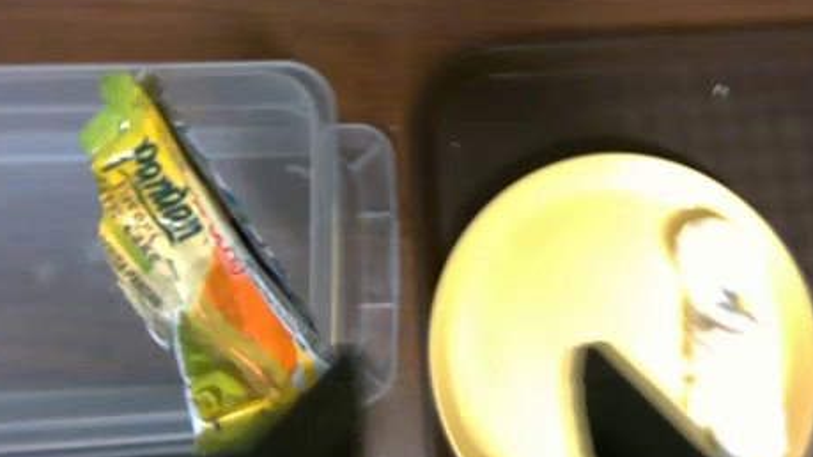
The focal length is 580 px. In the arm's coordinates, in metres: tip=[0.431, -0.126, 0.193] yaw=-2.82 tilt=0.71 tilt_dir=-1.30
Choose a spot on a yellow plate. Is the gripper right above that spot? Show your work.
Yellow plate: at (560, 282)
Where the gripper would land: (442, 339)
Error right in the image ~ 0.059 m
Error up in the image ~ 0.028 m
Image right, in the arm's axes = (cos(yaw), sin(yaw)) = (cos(-2.82), sin(-2.82)) = (-0.949, -0.316)
Image up, in the arm's axes = (-sin(yaw), cos(yaw)) = (0.316, -0.949)
Move = error right * image right + error up * image up = 0.059 * (-0.949, -0.316) + 0.028 * (0.316, -0.949) = (-0.047, -0.045) m
Target = tip + move = (0.431, -0.126) + (-0.047, -0.045) = (0.384, -0.171) m
Length of the move = sqrt((-0.047)**2 + (-0.045)**2) = 0.065 m
Lined up (within 0.02 m)? 0.065 >= 0.02, so no
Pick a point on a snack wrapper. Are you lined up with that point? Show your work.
Snack wrapper: at (199, 271)
Where the gripper would land: (442, 339)
Error right in the image ~ -0.082 m
Error up in the image ~ 0.022 m
Image right, in the arm's axes = (cos(yaw), sin(yaw)) = (cos(-2.82), sin(-2.82)) = (-0.949, -0.316)
Image up, in the arm's axes = (-sin(yaw), cos(yaw)) = (0.316, -0.949)
Move = error right * image right + error up * image up = -0.082 * (-0.949, -0.316) + 0.022 * (0.316, -0.949) = (0.085, 0.005) m
Target = tip + move = (0.431, -0.126) + (0.085, 0.005) = (0.516, -0.121) m
Length of the move = sqrt(0.085**2 + 0.005**2) = 0.085 m
Lined up (within 0.02 m)? 0.085 >= 0.02, so no
